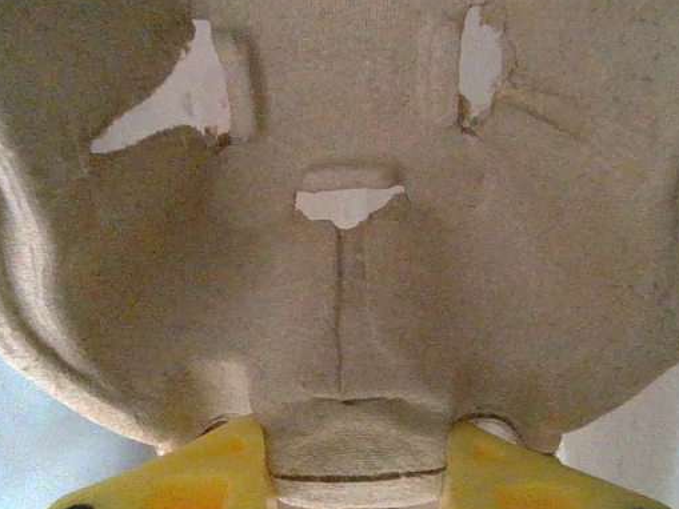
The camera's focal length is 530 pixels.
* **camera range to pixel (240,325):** 8.7 cm
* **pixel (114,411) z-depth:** 8.3 cm
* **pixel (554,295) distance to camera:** 8.4 cm
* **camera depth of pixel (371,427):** 7.7 cm
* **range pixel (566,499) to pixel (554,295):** 3.1 cm
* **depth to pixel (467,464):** 7.4 cm
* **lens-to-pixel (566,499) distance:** 6.7 cm
